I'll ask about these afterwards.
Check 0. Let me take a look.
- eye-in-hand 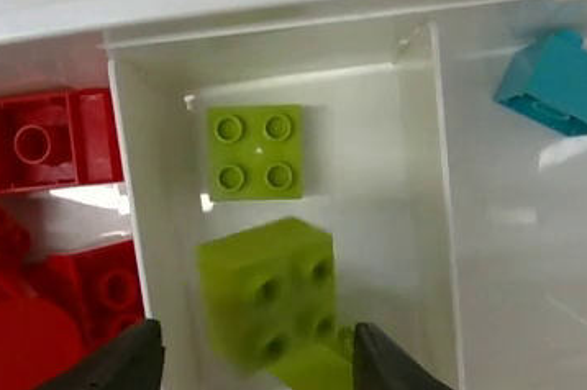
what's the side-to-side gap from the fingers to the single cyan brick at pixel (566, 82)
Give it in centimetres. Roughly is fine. Roughly 9 cm to the right for the single cyan brick at pixel (566, 82).
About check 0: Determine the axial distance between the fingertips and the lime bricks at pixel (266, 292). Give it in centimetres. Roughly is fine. 4 cm along the approach axis.
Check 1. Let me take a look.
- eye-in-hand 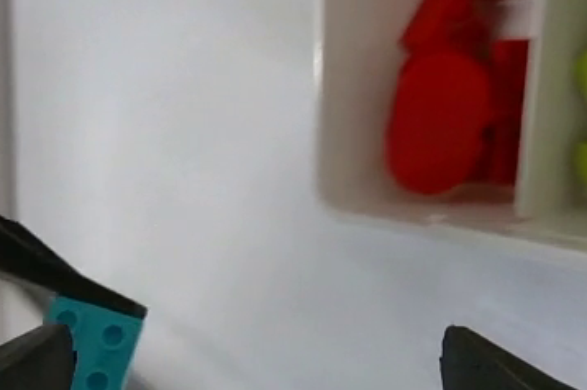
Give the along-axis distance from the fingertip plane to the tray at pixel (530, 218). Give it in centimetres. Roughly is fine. Close to 9 cm.
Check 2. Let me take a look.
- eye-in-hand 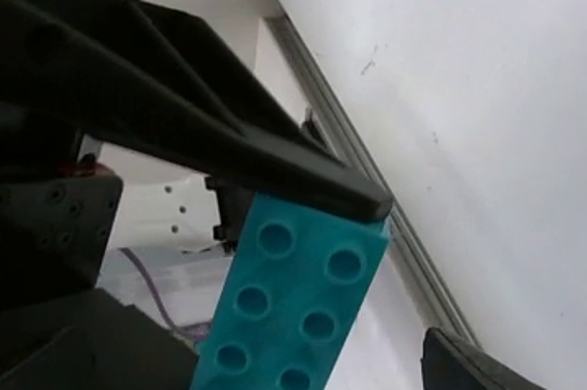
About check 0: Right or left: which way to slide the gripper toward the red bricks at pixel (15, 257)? I'd say left.
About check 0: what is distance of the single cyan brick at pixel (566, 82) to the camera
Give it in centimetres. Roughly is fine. Somewhere near 20 cm.
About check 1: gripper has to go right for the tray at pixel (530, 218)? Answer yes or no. Yes.
